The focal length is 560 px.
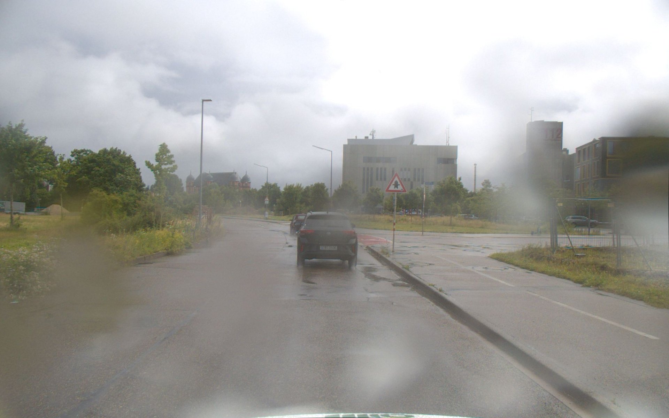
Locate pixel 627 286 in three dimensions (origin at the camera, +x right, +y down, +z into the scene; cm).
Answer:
(553, 148, 1083)

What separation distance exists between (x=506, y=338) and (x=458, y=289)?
163 inches

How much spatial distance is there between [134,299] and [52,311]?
2.27 m

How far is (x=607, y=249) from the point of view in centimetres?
2232

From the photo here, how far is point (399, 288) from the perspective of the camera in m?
12.0

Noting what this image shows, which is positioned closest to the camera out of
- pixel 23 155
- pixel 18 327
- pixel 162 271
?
pixel 18 327

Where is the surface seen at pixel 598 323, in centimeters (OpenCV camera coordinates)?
(349, 152, 759)

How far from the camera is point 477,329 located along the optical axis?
7.94 meters

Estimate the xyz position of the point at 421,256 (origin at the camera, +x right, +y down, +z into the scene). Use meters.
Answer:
(2.73, 1.63, 18.93)

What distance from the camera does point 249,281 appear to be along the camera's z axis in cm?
1243

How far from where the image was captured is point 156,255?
18992 millimetres

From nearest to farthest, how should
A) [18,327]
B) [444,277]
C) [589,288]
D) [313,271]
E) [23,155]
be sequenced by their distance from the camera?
[18,327] → [589,288] → [444,277] → [313,271] → [23,155]

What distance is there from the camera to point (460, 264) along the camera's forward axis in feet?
52.8

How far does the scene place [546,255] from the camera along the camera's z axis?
1685 centimetres

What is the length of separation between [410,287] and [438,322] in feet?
13.9

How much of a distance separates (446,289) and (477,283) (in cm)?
119

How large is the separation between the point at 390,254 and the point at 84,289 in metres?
11.0

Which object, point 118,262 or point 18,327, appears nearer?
point 18,327

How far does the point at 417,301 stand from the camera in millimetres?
10239

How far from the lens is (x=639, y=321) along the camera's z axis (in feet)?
25.2

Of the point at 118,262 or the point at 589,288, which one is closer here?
the point at 589,288

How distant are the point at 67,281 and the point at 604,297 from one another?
10272 mm

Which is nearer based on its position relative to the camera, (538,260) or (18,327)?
(18,327)
